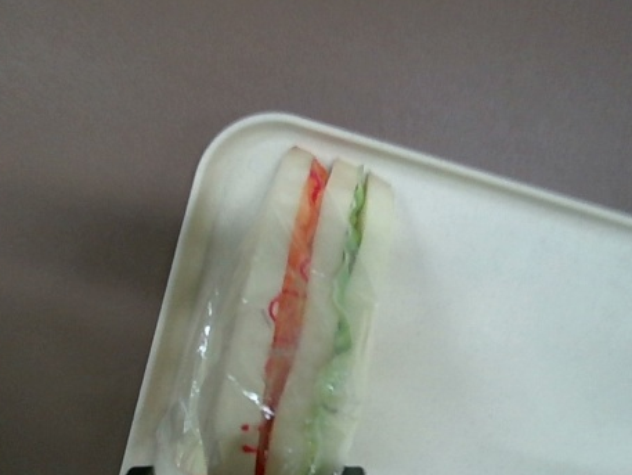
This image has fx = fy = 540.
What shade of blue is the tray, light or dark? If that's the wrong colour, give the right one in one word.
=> White
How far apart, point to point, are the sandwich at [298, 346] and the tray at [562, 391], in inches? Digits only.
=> 5.9
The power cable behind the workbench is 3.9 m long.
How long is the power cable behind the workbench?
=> 3.9 m long
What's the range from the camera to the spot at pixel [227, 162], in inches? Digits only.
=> 9.6
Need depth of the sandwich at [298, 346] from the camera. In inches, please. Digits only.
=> 6.2
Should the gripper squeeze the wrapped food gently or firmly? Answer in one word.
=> Gently
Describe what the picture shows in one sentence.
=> A sandwich with red and green fillings, wrapped in clear plastic, lies near the corner of a white tray on a brownish-grey surface.
